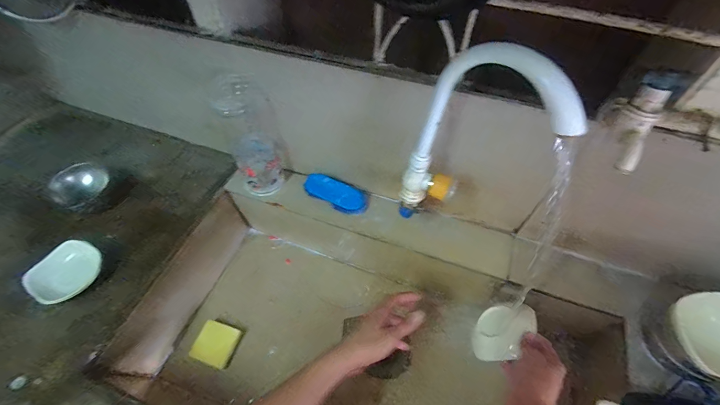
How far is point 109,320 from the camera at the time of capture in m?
0.556

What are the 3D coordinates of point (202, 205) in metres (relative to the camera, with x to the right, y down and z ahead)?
(-0.332, 0.007, 0.697)

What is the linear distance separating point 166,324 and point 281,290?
0.751 feet

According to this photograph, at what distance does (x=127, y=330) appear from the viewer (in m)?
0.564

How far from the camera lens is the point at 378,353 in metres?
0.449

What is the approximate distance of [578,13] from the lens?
1.232 feet

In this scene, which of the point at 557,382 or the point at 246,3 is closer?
the point at 557,382

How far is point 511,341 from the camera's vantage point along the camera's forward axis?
52.4 centimetres

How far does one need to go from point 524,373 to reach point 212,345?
56.3 cm

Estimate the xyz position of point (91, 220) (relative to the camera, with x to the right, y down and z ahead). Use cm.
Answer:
(-53.5, 3.5, 66.3)

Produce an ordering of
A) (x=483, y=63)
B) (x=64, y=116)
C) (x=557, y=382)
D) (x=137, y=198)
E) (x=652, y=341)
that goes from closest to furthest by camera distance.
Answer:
(x=483, y=63), (x=557, y=382), (x=652, y=341), (x=137, y=198), (x=64, y=116)

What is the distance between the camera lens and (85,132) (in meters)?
0.765

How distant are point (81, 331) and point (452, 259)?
68.0 centimetres

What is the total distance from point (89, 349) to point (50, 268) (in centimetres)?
15.8

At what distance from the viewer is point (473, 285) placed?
26.16 inches

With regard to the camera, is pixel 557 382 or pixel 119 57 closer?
pixel 557 382

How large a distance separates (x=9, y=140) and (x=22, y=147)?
2.4cm

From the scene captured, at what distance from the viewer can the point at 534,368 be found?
1.495ft

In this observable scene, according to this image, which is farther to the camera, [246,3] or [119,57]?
[119,57]

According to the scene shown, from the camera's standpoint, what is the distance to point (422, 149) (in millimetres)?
441

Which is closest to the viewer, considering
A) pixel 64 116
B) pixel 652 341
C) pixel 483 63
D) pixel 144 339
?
pixel 483 63

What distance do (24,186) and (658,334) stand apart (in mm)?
1145

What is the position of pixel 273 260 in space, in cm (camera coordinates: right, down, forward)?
(-20.3, 13.6, 78.2)
